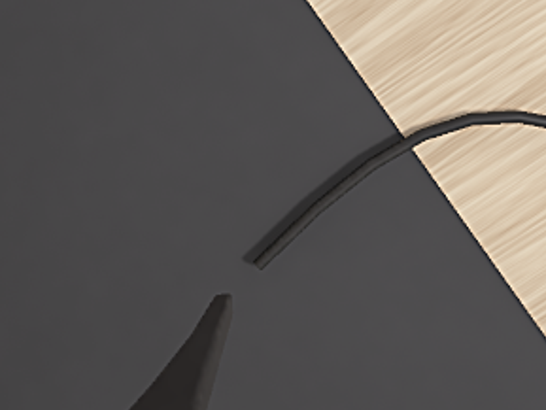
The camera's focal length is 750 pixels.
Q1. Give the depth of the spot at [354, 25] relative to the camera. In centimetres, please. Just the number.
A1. 29.6

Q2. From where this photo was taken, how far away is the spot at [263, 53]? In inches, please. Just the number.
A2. 11.9

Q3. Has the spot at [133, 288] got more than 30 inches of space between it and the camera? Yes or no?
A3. no

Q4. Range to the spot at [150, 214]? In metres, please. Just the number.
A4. 0.327

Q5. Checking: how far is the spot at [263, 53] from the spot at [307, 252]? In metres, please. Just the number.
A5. 0.088

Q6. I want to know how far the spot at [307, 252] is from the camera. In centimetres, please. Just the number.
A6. 32.8

